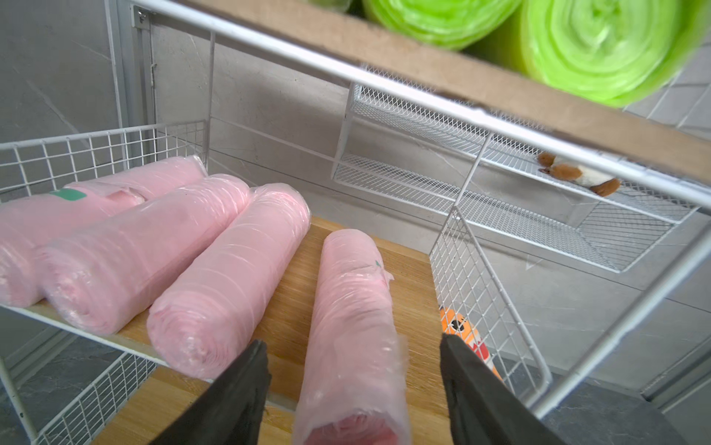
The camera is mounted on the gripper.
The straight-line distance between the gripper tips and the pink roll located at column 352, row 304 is 0.043 metres.
